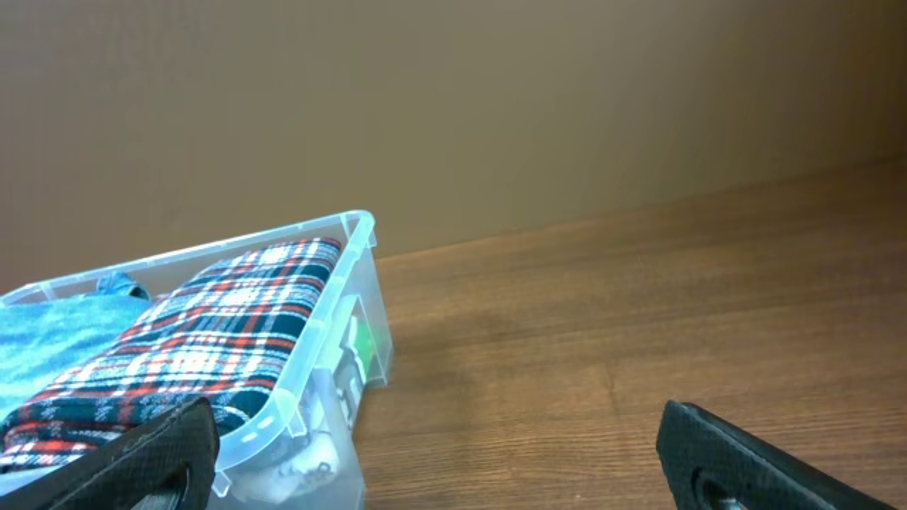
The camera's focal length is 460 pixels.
fingers to the small label near 359,347 forward along the gripper's pointing direction	21.1 centimetres
the small label near 359,347 left-right relation to gripper	left
